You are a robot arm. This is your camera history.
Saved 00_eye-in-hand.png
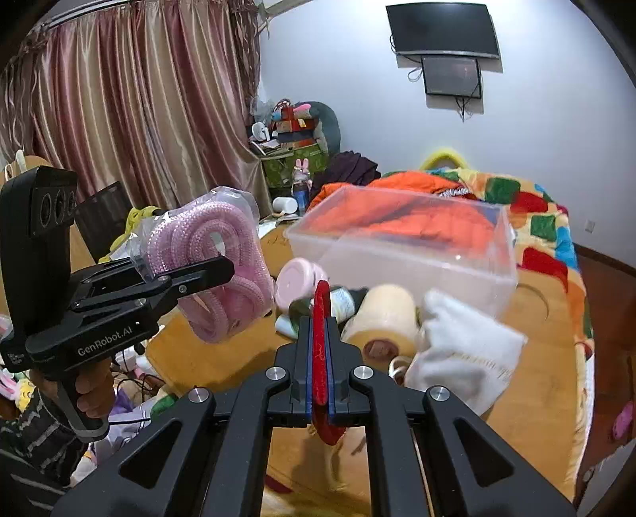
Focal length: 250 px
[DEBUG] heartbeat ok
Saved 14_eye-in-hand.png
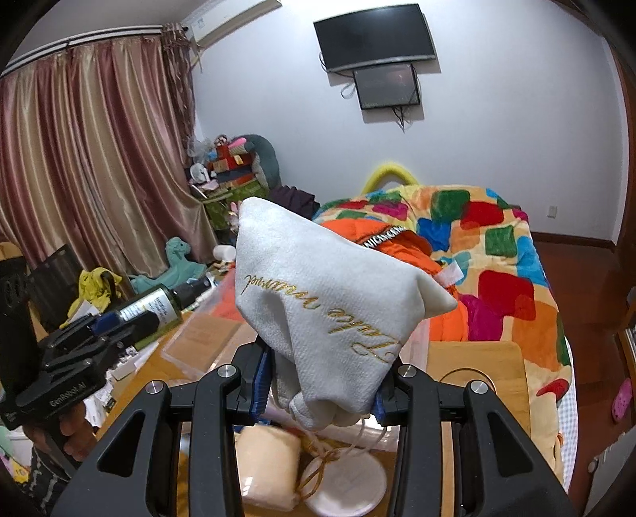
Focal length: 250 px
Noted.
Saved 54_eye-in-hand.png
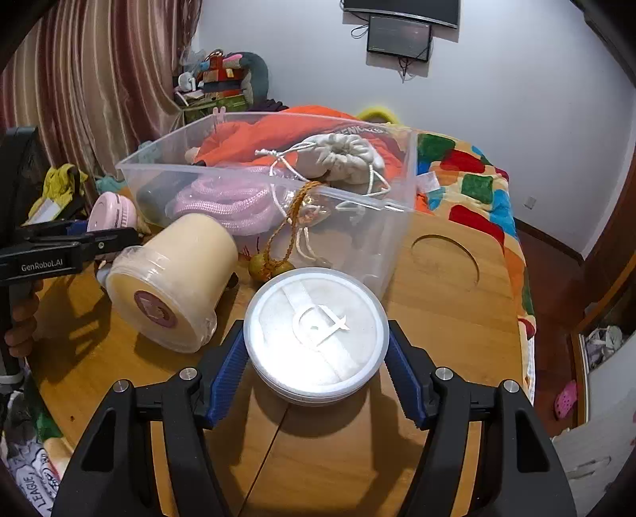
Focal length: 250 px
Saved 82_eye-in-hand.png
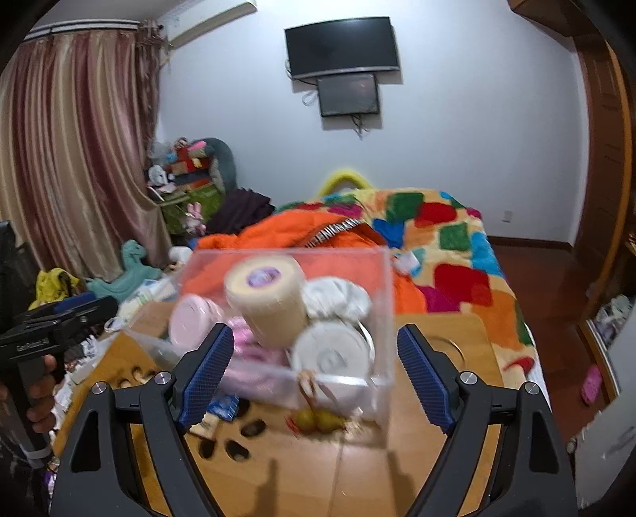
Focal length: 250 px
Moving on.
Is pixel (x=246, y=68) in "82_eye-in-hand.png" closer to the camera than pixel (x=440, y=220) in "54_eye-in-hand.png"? No
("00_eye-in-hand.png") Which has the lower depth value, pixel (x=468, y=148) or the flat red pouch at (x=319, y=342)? The flat red pouch at (x=319, y=342)
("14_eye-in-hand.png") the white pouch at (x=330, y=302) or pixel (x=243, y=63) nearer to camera The white pouch at (x=330, y=302)
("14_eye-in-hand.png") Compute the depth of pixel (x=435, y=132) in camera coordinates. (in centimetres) Approximately 129 cm
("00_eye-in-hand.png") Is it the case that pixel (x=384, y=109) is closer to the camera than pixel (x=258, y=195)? Yes
